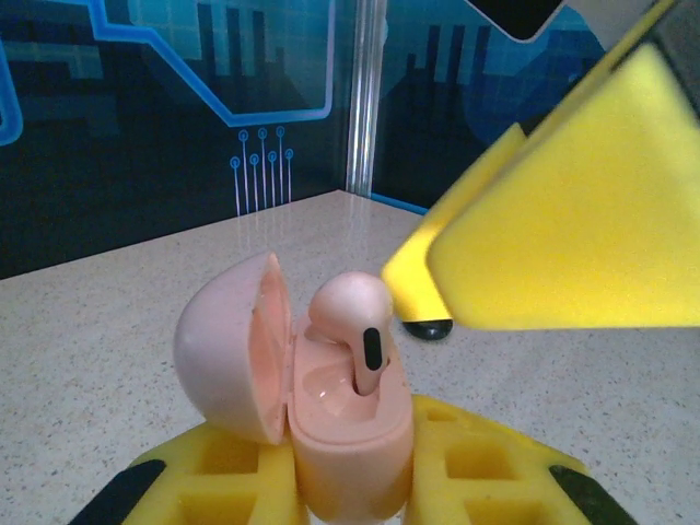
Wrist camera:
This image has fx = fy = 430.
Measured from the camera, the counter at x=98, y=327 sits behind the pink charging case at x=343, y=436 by 338 mm.
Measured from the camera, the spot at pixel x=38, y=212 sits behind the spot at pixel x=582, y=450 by 178 mm.
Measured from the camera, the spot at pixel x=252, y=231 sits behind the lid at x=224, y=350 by 575 mm.
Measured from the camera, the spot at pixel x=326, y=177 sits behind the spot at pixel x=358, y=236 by 186 mm.
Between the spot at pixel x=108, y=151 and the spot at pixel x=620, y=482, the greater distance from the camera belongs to the spot at pixel x=108, y=151.
